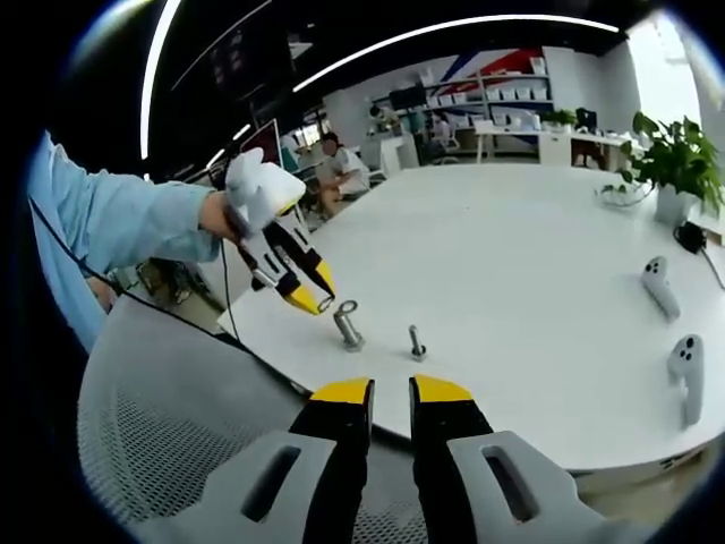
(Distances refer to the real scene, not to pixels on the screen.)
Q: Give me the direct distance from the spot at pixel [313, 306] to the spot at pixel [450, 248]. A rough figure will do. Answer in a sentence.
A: The estimated distance from the spot at pixel [450, 248] to the spot at pixel [313, 306] is 327 millimetres.
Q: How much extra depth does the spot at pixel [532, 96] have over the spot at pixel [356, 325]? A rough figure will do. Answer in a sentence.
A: Depth-wise, the spot at pixel [532, 96] exceeds the spot at pixel [356, 325] by 2754 millimetres.
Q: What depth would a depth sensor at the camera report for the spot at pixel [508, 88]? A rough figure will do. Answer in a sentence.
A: In this image, the depth of the spot at pixel [508, 88] is roughly 3362 millimetres.
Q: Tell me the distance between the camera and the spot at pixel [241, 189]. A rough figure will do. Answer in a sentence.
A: The spot at pixel [241, 189] has a depth from the camera of 187 millimetres.
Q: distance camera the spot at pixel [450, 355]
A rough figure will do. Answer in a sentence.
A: In this image, the depth of the spot at pixel [450, 355] is roughly 292 millimetres.
